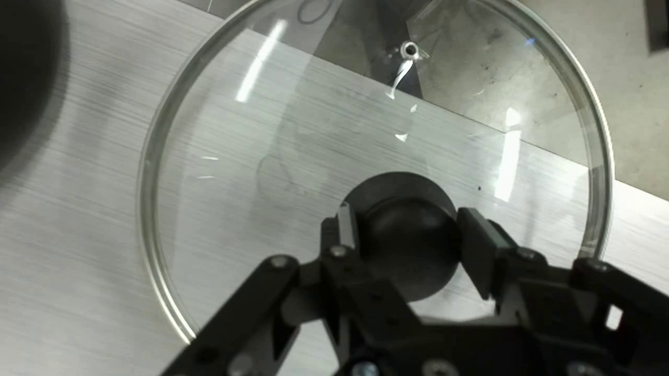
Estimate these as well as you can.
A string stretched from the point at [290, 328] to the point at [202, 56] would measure fourteen centimetres.
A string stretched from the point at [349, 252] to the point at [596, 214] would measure sixteen centimetres.
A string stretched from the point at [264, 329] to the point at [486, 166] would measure twenty centimetres.
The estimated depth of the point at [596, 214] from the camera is twenty-one centimetres.
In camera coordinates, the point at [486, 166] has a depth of twenty-five centimetres.
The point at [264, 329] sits nine centimetres from the camera.
